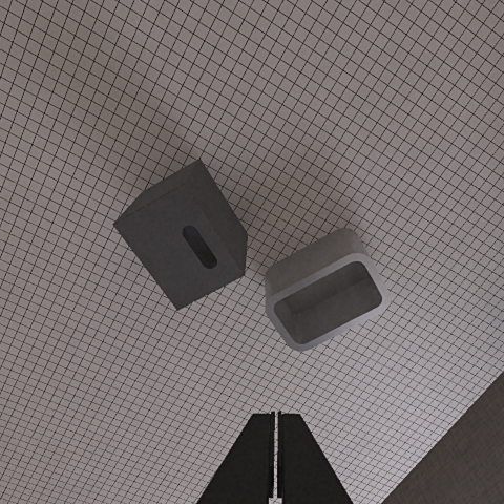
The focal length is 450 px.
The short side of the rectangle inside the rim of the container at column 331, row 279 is 4.3 cm.
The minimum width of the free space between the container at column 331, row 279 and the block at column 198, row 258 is 3.4 cm.
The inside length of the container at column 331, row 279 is 7.4 cm.
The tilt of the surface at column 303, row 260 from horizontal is 90°.
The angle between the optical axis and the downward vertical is 23°.
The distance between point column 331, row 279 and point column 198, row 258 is 13.0 cm.
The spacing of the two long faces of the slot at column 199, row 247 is 1.0 cm.
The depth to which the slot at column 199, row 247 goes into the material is 1.0 cm.
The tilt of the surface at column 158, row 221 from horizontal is 0°.
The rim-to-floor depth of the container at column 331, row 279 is 4.6 cm.
